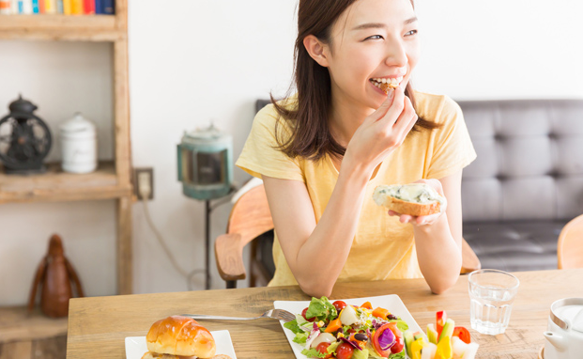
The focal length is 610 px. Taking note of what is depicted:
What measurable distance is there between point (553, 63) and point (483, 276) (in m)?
2.23

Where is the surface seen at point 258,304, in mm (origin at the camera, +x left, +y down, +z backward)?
(64, 245, -1190)

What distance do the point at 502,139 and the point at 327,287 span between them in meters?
1.89

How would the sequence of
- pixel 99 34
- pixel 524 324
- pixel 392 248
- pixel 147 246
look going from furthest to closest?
pixel 147 246, pixel 99 34, pixel 392 248, pixel 524 324

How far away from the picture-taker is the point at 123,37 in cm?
233

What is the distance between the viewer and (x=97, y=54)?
2.58m

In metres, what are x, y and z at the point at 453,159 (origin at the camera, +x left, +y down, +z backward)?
(-0.39, -0.05, -1.45)

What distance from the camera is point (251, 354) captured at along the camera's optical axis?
3.35 feet

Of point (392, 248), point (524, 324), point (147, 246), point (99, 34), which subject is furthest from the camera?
point (147, 246)

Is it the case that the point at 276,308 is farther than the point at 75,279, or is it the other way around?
the point at 75,279

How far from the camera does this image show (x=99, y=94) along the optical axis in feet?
8.60

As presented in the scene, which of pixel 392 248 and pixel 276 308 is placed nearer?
pixel 276 308

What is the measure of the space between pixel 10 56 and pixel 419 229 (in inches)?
77.7

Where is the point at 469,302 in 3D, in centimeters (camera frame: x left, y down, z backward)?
(-36, 25, -123)

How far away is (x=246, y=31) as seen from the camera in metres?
2.67

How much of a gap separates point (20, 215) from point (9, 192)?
1.27 feet

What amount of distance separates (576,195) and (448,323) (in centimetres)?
230

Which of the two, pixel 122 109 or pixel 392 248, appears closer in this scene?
pixel 392 248

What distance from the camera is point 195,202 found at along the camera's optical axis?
2802 mm

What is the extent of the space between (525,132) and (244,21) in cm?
140

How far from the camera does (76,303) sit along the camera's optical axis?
3.89ft

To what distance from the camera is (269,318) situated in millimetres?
1142

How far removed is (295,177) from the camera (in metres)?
1.42
